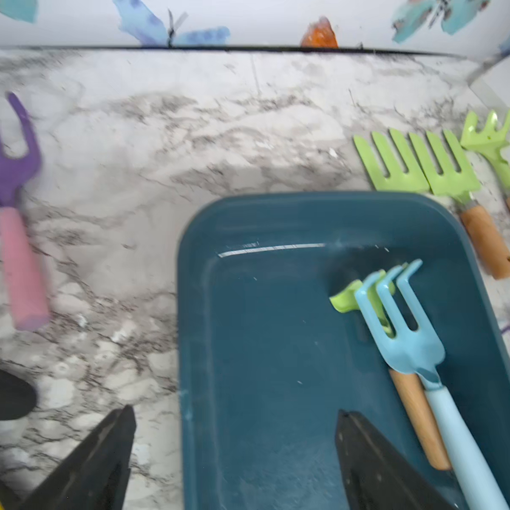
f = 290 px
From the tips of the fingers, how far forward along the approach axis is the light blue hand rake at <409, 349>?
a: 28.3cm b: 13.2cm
b

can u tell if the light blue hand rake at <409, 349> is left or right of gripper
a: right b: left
a

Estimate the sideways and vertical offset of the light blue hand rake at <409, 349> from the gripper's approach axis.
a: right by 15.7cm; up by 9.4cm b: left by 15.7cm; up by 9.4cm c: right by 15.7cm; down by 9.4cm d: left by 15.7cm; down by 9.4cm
c

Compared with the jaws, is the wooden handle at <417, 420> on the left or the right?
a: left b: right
b

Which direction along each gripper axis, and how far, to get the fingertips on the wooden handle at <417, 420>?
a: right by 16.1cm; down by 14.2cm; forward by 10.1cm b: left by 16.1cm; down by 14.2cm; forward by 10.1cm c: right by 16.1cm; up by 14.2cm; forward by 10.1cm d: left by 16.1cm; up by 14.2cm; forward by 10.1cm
a

